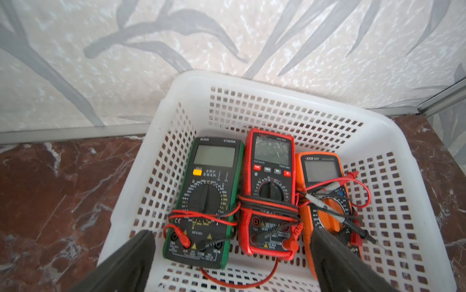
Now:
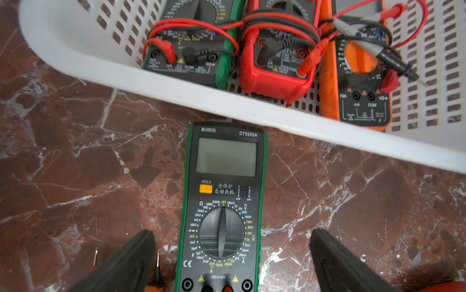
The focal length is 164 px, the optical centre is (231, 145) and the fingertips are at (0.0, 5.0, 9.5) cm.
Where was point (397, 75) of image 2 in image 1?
[360, 237]
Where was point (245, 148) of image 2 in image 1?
out of view
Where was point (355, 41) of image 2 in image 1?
[324, 211]
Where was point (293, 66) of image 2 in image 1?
[279, 240]
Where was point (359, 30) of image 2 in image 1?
[326, 200]
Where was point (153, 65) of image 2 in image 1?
[172, 249]
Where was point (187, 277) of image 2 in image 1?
out of view
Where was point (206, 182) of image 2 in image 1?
out of view
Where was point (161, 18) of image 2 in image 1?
[179, 199]
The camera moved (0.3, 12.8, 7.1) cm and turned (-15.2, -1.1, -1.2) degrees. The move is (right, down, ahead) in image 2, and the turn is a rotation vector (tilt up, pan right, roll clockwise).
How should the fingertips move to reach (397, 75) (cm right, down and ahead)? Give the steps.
Same point in image 1: (360, 237)
Lens distortion: small, but non-square pixels can throw off triangulation
Depth ≈ 17.1 cm
Right of the camera ≈ 17.4 cm
Down from the camera ≈ -6.8 cm
Offset = (right, down, depth) − fingertips = (17.4, -6.8, 17.1) − (0.0, 5.0, 9.5) = (17.4, -11.8, 7.6) cm
Is that point where the fingertips would close? no
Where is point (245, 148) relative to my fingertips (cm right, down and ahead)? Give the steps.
Same point in image 1: out of view, so can't triangulate
Depth ≈ 17.6 cm
Right of the camera = (x − centre x) × depth ÷ focal length = (245 − 231) × 17.6 ÷ 164 = 1.5 cm
Down from the camera = (y − centre y) × depth ÷ focal length = (148 − 145) × 17.6 ÷ 164 = 0.3 cm
Offset = (right, down, depth) − fingertips = (1.5, 0.3, 17.6) − (0.0, 5.0, 9.5) = (1.5, -4.7, 8.1) cm
Is that point where the fingertips would close? no
